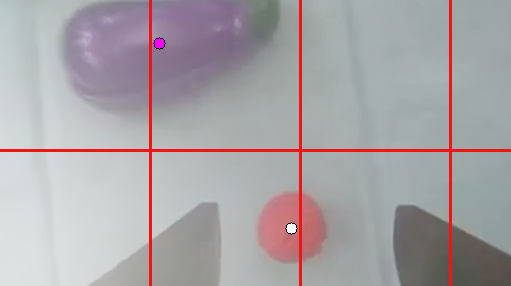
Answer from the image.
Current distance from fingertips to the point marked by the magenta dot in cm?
Distance from the claw tips to the point marked by the magenta dot is estimated at 8.1 cm.
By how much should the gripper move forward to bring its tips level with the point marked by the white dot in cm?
In the pointing direction, the distance still to close between the jaws and the point marked by the white dot is 4.5 cm.
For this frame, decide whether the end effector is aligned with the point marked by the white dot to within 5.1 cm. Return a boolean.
True
